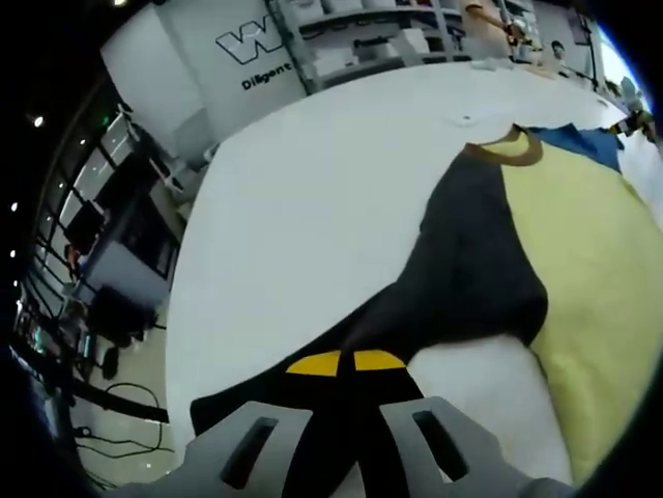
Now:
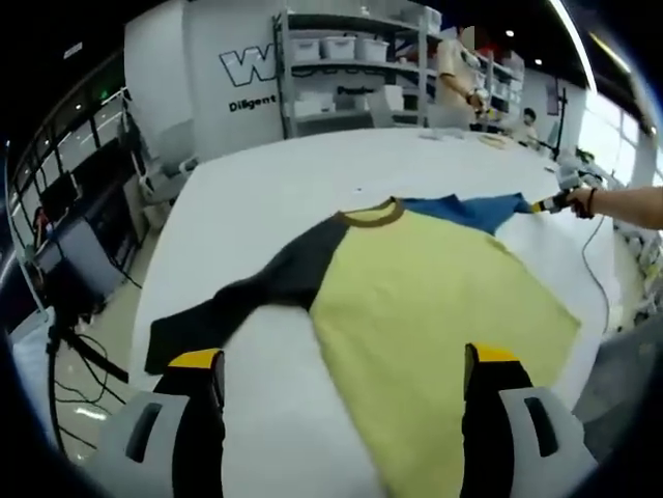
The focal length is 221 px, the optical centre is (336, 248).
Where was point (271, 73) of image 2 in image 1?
[277, 41]
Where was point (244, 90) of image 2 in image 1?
[254, 66]
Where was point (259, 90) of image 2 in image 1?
[270, 62]
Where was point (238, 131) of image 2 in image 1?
[260, 106]
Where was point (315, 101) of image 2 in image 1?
[335, 57]
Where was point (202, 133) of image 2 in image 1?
[221, 118]
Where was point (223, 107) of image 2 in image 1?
[235, 87]
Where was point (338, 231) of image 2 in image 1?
[492, 173]
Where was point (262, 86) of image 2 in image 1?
[272, 57]
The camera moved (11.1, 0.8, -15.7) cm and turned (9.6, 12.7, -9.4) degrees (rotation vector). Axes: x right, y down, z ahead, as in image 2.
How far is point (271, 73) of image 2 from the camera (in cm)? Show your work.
Match in image 1: (277, 41)
Lens distortion: too large to triangulate
Depth ≈ 176.5 cm
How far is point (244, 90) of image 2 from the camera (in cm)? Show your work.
Match in image 1: (254, 66)
Lens distortion: too large to triangulate
Depth ≈ 178.1 cm
